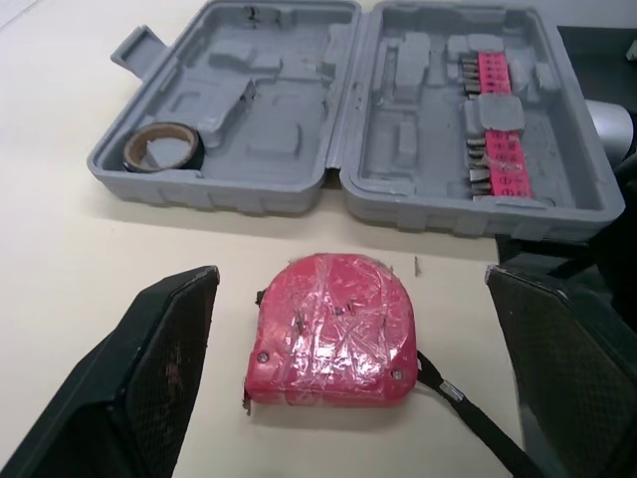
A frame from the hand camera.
Of pixel (285, 419) and pixel (449, 136), the camera is farther from pixel (449, 136).
In this image, the depth of pixel (359, 91) is roughly 22 cm.
From pixel (204, 192) to pixel (397, 139) it is 10 cm.
